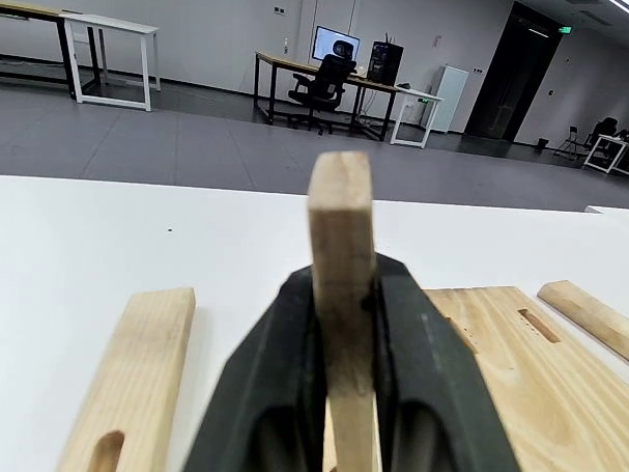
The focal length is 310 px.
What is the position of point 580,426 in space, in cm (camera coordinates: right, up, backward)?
(16.2, -11.6, -17.6)

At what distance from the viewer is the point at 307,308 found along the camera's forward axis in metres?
0.068

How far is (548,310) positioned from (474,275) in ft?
0.267

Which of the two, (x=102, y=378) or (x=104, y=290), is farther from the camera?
(x=104, y=290)

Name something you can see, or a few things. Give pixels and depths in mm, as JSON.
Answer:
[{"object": "bar", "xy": [340, 223], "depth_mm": 63}]

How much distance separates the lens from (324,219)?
2.47 inches

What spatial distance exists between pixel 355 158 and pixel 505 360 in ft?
0.693

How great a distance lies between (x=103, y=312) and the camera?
0.237m

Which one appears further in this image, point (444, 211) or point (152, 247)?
point (444, 211)

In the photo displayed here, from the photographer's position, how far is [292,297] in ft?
0.235

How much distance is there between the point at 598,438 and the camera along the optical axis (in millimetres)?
171

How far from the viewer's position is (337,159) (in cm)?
8.1

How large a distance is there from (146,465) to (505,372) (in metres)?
0.215

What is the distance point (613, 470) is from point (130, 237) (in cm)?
40.5

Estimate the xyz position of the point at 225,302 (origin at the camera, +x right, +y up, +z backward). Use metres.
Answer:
(-0.076, -0.057, -0.267)

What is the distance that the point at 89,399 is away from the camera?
156 millimetres

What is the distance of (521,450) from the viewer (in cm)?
16.0

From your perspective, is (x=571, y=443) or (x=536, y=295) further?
(x=536, y=295)
